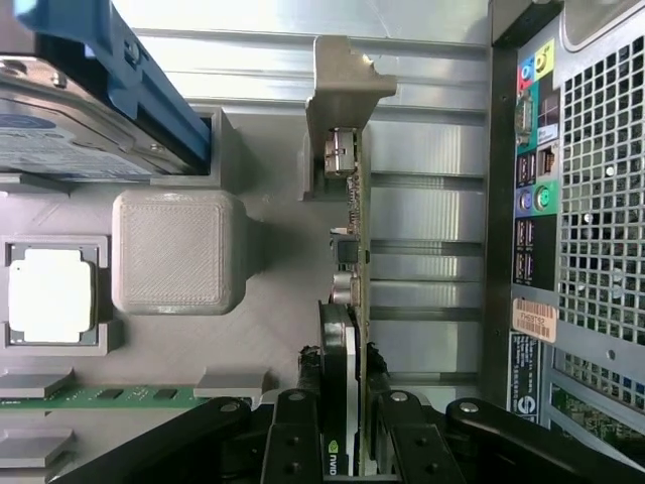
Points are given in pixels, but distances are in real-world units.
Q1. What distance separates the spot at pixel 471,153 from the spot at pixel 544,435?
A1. 18.3 centimetres

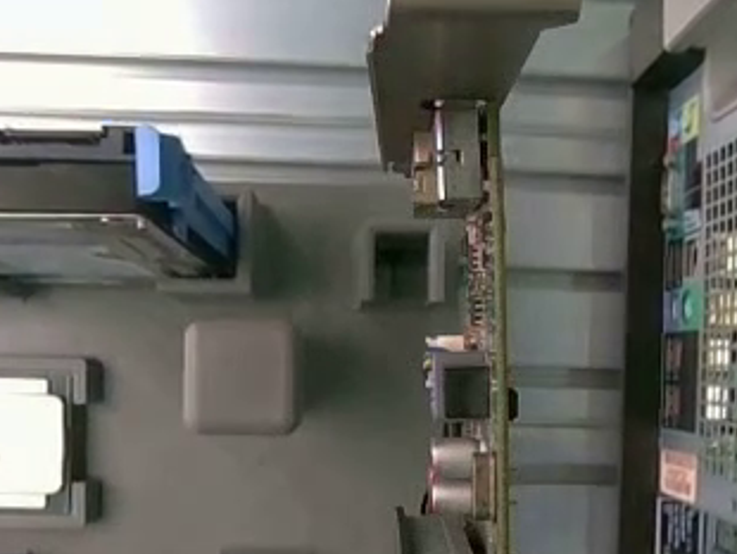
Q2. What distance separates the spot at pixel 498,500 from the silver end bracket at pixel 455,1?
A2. 7.3 centimetres

